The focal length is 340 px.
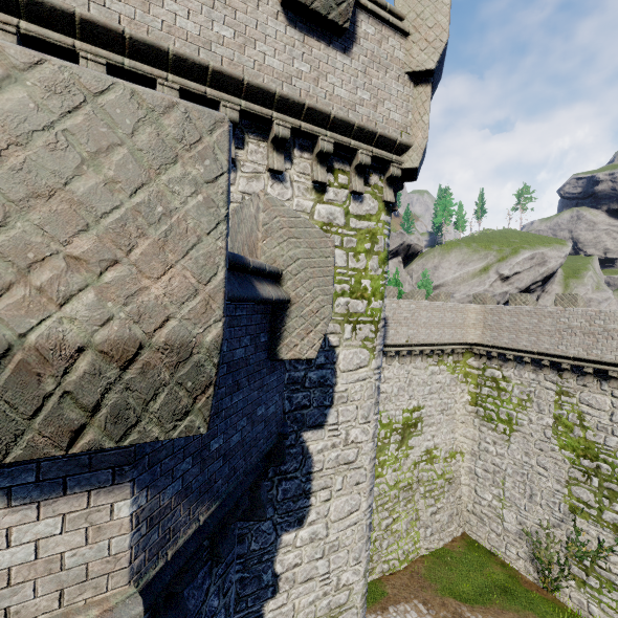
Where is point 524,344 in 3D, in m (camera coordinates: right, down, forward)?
(12.71, 2.09, 19.65)

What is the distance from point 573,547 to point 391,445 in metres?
10.4

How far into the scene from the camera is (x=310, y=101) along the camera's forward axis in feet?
21.8

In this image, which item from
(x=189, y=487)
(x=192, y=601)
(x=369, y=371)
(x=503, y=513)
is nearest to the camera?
(x=189, y=487)

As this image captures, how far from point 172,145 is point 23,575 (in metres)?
2.62

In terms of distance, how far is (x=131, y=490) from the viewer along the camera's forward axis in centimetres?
226

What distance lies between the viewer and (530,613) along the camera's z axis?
54.3ft

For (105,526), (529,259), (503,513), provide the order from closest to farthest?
1. (105,526)
2. (503,513)
3. (529,259)

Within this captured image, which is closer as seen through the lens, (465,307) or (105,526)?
(105,526)

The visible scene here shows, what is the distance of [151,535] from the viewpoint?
2471 mm

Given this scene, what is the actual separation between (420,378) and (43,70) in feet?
72.0

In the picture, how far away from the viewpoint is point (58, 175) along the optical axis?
143cm

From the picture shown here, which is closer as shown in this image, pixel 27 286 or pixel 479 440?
pixel 27 286

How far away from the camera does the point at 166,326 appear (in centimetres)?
165

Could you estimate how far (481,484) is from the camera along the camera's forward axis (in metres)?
22.0

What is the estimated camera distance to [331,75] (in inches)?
270

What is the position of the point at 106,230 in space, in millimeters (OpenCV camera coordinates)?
(-908, -348, 1519)

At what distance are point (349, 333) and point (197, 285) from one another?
6.33 m

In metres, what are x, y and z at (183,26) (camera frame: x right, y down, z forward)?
(-1.98, -4.47, 5.47)

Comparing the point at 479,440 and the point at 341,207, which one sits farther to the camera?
the point at 479,440

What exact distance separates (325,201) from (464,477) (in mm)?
23499

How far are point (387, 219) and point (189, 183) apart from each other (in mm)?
7297

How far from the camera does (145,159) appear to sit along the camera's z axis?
1586mm
